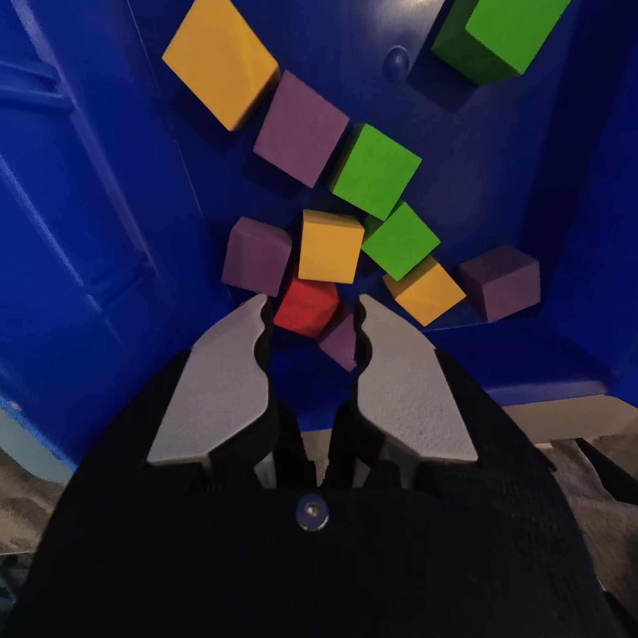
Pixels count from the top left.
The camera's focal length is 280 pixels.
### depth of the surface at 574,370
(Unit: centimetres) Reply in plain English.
From the lens, the surface at 574,370 is about 14.3 centimetres away.

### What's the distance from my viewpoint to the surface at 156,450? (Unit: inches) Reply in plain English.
The range from the camera to the surface at 156,450 is 2.5 inches.

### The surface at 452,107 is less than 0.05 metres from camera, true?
no

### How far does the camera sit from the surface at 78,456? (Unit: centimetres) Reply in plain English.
Along the camera's viewing axis, the surface at 78,456 is 6.6 centimetres out.

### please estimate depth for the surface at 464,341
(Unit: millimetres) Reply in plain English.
The depth of the surface at 464,341 is 167 millimetres.

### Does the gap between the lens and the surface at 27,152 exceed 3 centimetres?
yes

